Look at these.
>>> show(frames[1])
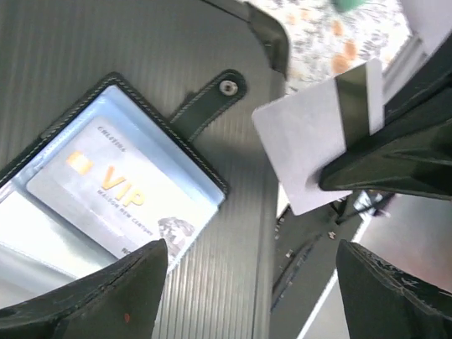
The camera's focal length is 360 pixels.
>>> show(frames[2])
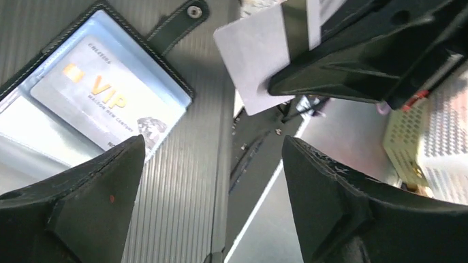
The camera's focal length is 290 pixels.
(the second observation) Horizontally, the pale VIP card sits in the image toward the left.
